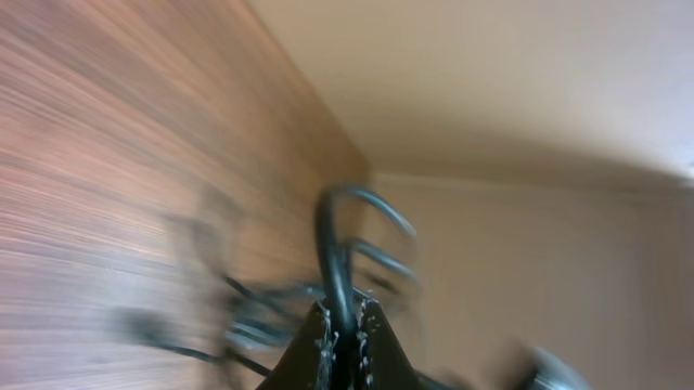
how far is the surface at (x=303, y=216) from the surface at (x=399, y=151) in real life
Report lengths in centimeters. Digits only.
32.3

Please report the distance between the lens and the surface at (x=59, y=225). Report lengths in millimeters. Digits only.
326

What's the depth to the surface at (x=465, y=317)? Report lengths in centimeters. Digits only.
84.0

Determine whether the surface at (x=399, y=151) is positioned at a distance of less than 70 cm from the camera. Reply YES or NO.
NO.

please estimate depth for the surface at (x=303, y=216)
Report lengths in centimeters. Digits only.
71.0

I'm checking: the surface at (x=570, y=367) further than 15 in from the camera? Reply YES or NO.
YES.

